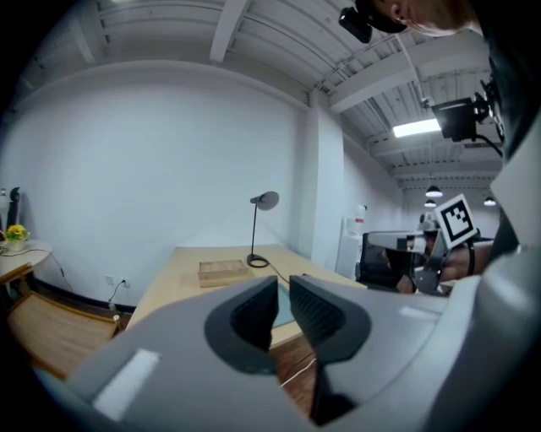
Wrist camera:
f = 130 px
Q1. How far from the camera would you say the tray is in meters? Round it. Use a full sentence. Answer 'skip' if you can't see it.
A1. The estimated depth of the tray from the camera is 0.4 m.

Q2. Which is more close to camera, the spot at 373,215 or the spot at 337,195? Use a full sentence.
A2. Checking the spot at 373,215 against the spot at 337,195, the one with less depth is the spot at 337,195.

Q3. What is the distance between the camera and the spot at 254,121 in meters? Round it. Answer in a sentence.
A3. The distance from the camera to the spot at 254,121 comes out to 1.1 m.

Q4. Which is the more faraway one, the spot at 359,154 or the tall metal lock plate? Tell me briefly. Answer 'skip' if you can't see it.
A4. skip

